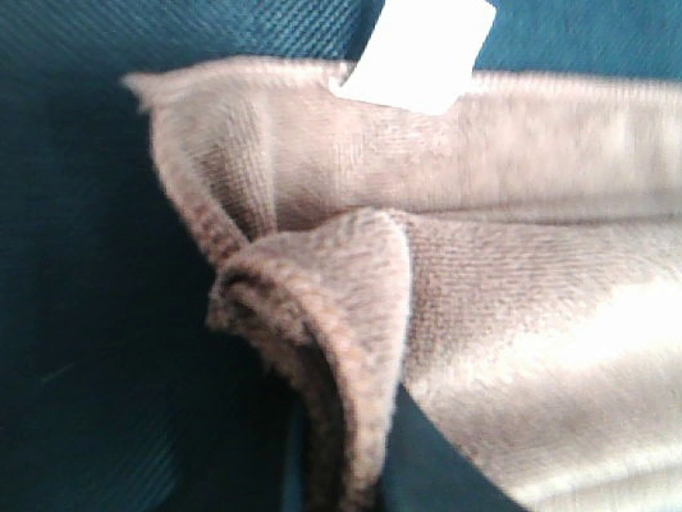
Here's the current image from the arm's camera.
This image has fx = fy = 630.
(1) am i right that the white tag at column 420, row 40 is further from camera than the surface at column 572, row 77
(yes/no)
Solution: no
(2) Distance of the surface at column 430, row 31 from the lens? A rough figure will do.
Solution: Looks like 15cm.
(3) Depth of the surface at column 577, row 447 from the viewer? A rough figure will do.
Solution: Close to 17cm.
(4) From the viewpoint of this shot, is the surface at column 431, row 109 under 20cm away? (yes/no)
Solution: yes
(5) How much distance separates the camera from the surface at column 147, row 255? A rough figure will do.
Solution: Its depth is about 13cm.
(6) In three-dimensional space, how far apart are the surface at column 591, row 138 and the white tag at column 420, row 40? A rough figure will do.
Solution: ~6cm
